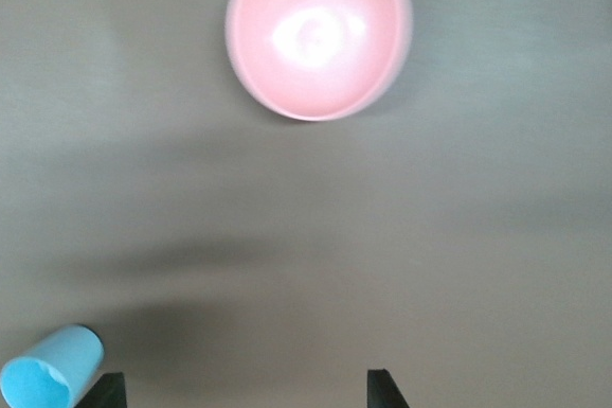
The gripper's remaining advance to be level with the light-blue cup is twenty-six centimetres.
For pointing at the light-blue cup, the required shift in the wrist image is down.
